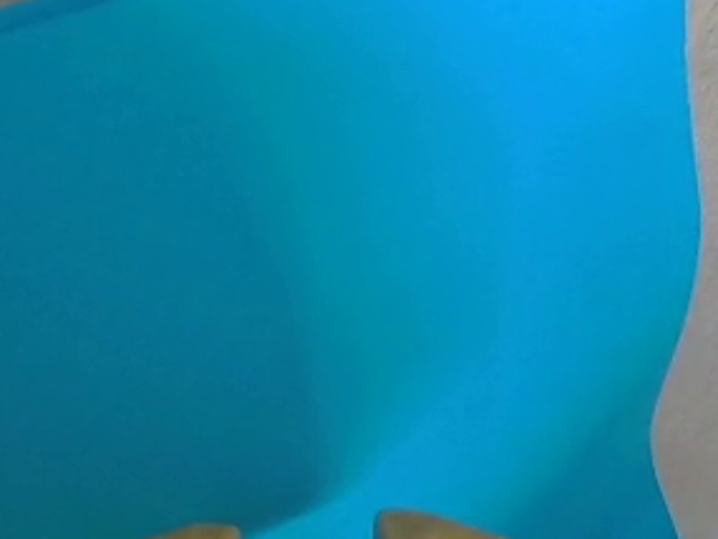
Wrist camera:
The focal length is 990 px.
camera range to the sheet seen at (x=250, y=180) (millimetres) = 81
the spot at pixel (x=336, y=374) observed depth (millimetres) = 97
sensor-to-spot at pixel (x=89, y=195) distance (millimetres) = 71
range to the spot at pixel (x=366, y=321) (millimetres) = 98
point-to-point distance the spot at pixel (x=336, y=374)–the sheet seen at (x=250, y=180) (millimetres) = 25
